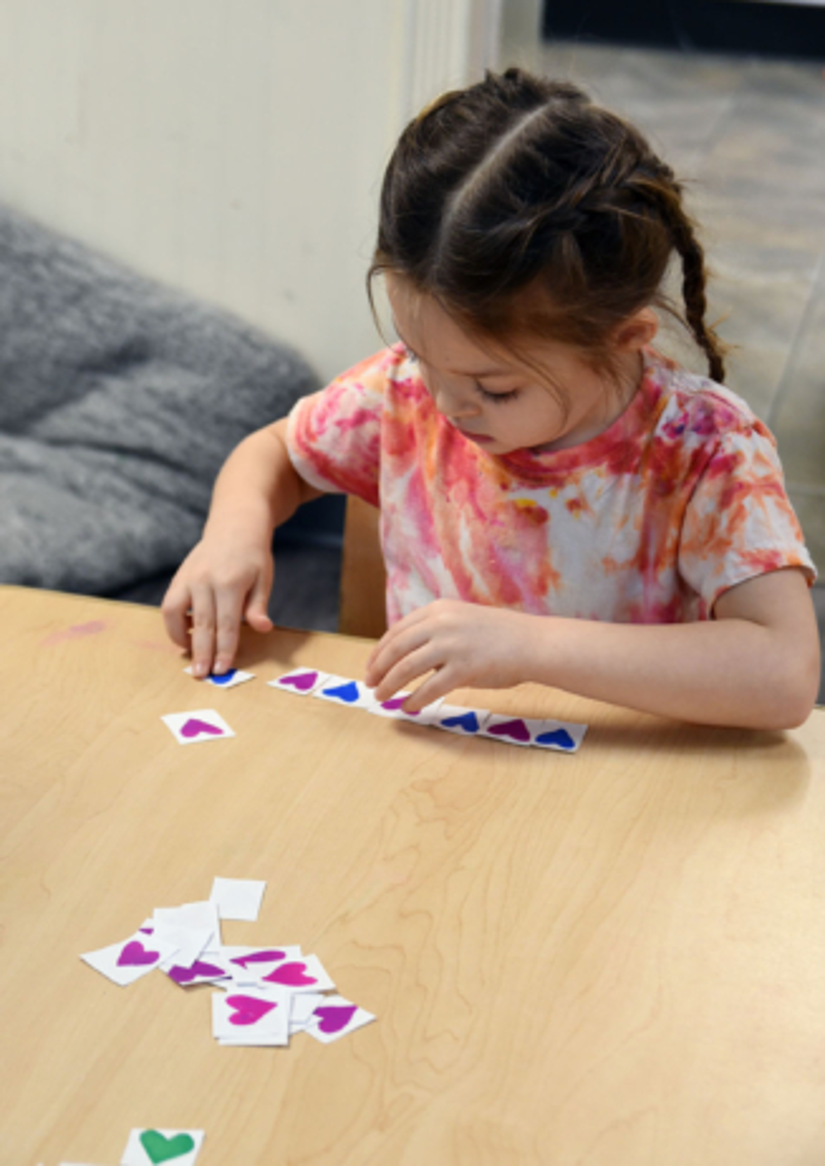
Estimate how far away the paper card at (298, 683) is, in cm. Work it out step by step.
Opposite edges: (268, 685), (327, 676)
Real size ≈ 4.9 cm
Size in the image = √((327 - 268)² + (685 - 676)²) = 60 px
Focal length ≈ 1160 px
Depth = focal length · real size / size in the image = 1160 · 4.9 / 60 = 94.7 cm
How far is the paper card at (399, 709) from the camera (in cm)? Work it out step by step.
Opposite edges: (371, 702), (437, 712)
Real size ≈ 5.3 cm
Size in the image = √((437 - 371)² + (712 - 702)²) = 67 px
Depth = focal length · real size / size in the image = 1160 · 5.3 / 67 = 91.8 cm
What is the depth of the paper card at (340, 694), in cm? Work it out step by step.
Opposite edges: (317, 688), (373, 700)
Real size ≈ 4.6 cm
Size in the image = √((373 - 317)² + (700 - 688)²) = 57 px
Depth = focal length · real size / size in the image = 1160 · 4.6 / 57 = 93.6 cm
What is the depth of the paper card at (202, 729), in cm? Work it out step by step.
Opposite edges: (161, 717), (233, 735)
Real size ≈ 5.6 cm
Size in the image = √((233 - 161)² + (735 - 717)²) = 74 px
Depth = focal length · real size / size in the image = 1160 · 5.6 / 74 = 87.8 cm
